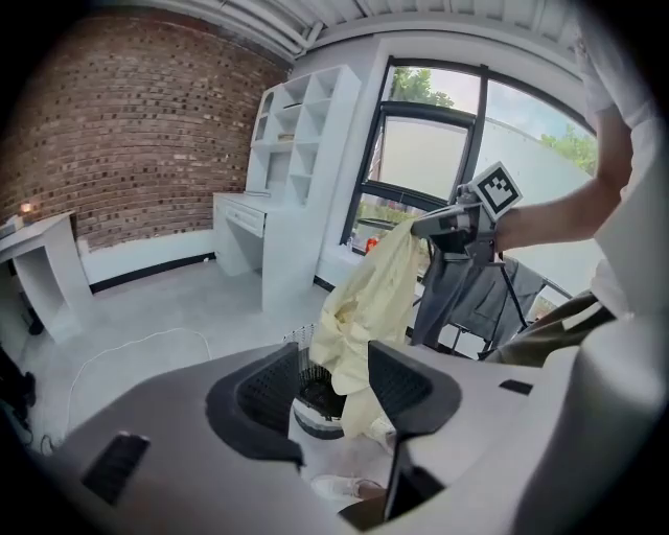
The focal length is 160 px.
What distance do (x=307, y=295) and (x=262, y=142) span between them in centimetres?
153.7

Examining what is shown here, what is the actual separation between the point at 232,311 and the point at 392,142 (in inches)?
81.59

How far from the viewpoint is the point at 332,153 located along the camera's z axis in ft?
3.328

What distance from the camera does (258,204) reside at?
0.981 meters

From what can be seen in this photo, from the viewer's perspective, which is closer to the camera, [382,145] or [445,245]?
[445,245]

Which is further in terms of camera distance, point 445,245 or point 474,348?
point 474,348

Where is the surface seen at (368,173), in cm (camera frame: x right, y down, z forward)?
(30.9, -89.0, 137.4)

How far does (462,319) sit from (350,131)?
4.840 feet

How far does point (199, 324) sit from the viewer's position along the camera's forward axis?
32.61 inches

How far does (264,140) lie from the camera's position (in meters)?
1.180

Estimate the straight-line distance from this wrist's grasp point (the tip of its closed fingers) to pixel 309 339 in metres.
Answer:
0.628

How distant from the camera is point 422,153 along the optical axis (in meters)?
1.172

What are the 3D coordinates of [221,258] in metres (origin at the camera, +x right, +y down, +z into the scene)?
(-1.198, -0.085, 1.439)

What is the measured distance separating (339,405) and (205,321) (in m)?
0.987

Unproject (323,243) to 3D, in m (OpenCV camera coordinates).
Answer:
(-0.117, -0.212, 1.455)

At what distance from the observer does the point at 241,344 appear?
82.5 cm

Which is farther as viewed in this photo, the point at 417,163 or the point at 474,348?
the point at 417,163

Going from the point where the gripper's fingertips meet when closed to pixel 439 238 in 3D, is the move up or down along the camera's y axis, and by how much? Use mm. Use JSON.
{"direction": "up", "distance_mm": 102}

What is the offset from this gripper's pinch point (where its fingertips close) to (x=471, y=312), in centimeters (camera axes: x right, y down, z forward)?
(53.3, 13.1, 39.5)

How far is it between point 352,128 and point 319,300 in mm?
1523

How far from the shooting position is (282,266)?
1119 mm

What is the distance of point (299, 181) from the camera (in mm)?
1206

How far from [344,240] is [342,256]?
294 millimetres

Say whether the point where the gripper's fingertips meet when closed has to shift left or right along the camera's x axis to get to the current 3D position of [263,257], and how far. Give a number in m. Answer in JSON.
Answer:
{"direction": "left", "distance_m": 0.460}

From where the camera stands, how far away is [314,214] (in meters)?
1.162

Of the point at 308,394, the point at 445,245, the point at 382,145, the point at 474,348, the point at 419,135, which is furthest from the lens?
the point at 382,145

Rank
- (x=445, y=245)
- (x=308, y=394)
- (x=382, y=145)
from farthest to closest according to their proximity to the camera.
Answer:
(x=382, y=145)
(x=308, y=394)
(x=445, y=245)
